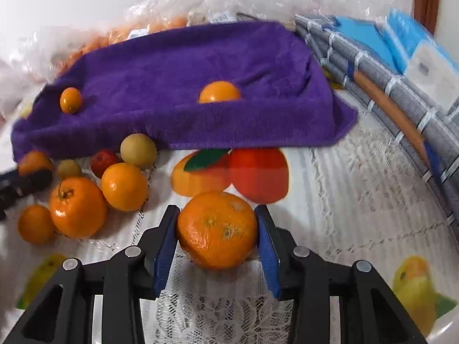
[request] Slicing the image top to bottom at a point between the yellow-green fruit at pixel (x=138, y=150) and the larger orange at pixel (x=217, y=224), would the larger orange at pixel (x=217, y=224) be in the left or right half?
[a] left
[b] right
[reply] b
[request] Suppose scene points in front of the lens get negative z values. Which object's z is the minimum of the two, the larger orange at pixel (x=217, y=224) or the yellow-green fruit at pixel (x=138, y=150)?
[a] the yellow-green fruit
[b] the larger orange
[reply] a
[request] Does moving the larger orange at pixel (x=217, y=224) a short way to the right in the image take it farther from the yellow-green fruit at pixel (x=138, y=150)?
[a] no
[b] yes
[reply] b
